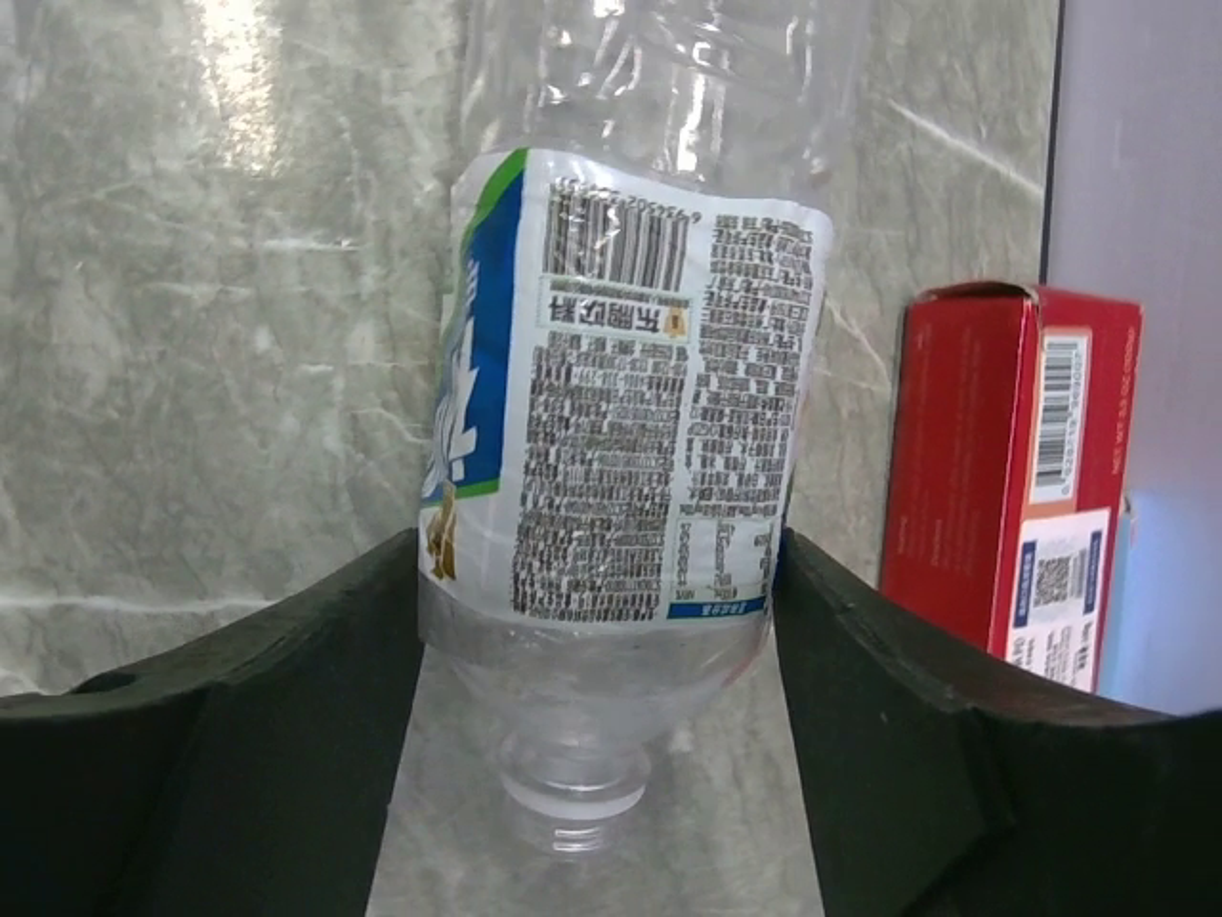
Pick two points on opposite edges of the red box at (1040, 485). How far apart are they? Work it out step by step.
True size ≈ 6.3 cm
Edges: (890, 470), (1123, 494)
Size in the image = √((1123 − 890)² + (494 − 470)²) = 234 px
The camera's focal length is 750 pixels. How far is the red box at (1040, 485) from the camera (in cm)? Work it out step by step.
Depth = focal length × true size ÷ size in the image = 750 × 6.3 ÷ 234 = 20.2 cm
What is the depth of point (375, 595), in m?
0.112
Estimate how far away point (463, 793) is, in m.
0.186
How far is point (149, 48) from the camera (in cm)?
13.3
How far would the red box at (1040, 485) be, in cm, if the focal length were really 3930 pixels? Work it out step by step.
Depth = focal length × true size ÷ size in the image = 3930 × 6.3 ÷ 234 = 105.8 cm
